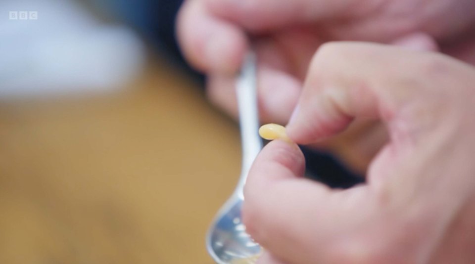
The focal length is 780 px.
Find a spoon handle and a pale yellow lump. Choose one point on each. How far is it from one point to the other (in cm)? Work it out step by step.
Spoon handle: pixel (248, 116), depth ~ 33.5 cm
Pale yellow lump: pixel (273, 132), depth ~ 25.8 cm
Difference in the image plane ~ 1.0 cm
Depth difference = 33.5 - 25.8 = 7.7 cm
Straight-line distance = sqrt(difference in the image plane**2 + depth difference**2) = sqrt(1.0**2 + 7.7**2) = 7.8 cm
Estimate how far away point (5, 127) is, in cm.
35.1
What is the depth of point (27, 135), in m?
0.350
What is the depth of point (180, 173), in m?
0.340
